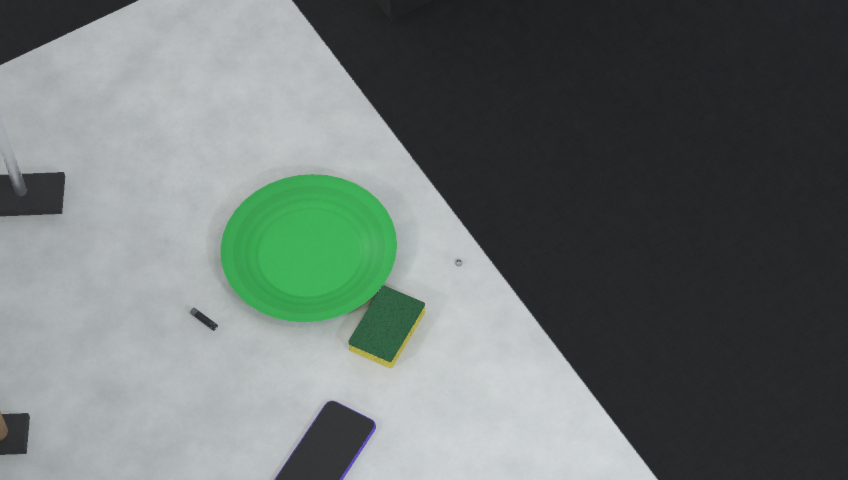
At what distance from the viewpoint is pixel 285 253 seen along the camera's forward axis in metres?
2.768

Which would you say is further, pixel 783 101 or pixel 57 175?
pixel 783 101

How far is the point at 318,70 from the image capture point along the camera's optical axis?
9.686 feet

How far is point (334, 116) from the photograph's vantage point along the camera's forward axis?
2904mm

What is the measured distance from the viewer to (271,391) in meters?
2.652

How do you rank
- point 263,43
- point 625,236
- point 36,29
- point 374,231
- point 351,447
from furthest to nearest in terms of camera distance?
point 36,29 → point 625,236 → point 263,43 → point 374,231 → point 351,447

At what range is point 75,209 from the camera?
2.824m

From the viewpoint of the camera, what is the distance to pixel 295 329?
270.4cm

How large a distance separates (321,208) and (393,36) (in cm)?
120.9

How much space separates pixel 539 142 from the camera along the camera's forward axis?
380.2 centimetres

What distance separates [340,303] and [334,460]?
238 mm

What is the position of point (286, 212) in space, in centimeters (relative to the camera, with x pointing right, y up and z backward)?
(-19.6, 3.9, -280.4)

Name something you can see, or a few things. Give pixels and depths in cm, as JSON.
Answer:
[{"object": "plate", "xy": [308, 248], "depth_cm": 277.2}]

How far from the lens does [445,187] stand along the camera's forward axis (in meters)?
3.750

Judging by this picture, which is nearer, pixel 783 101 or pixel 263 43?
pixel 263 43

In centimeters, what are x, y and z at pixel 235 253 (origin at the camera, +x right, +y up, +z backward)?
(-26.4, -1.9, -275.7)

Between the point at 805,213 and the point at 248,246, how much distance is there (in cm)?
133.8

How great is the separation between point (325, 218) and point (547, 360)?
0.387m
